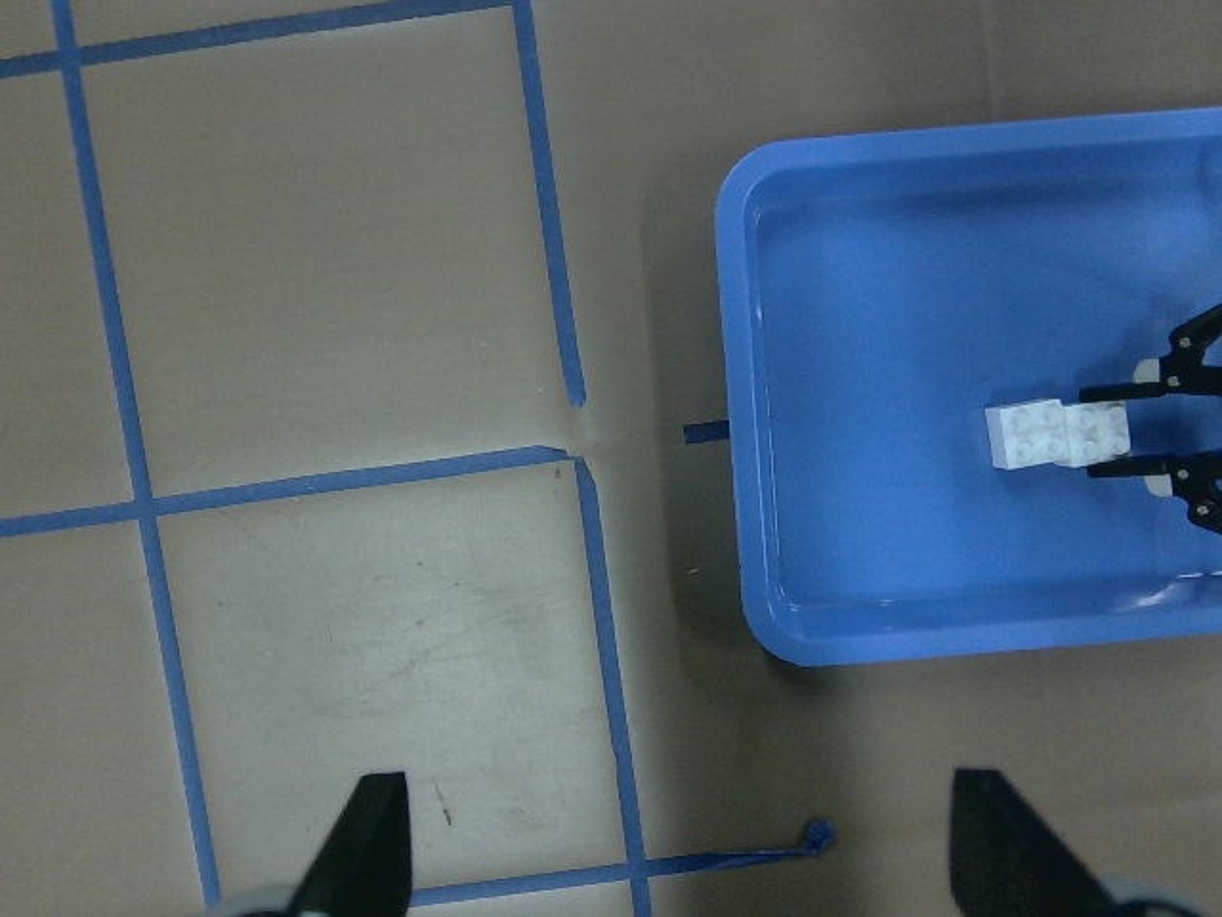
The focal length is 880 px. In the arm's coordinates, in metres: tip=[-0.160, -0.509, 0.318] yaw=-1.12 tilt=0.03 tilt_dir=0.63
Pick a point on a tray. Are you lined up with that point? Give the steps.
Tray: at (919, 277)
Going straight down, the gripper lands at: (642, 521)
Offset right in the image ~ 0.149 m
Offset up in the image ~ 0.130 m
Image right, in the arm's axes = (cos(yaw), sin(yaw)) = (cos(-1.12), sin(-1.12)) = (0.436, -0.900)
Image up, in the arm's axes = (-sin(yaw), cos(yaw)) = (0.900, 0.436)
Move = offset right * image right + offset up * image up = 0.149 * (0.436, -0.900) + 0.130 * (0.900, 0.436) = (0.182, -0.077) m
Goal = tip + move = (-0.160, -0.509) + (0.182, -0.077) = (0.022, -0.586) m
Length of the move = sqrt(0.182**2 + (-0.077)**2) = 0.198 m
Lined up (within 0.02 m)? 0.198 >= 0.02, so no
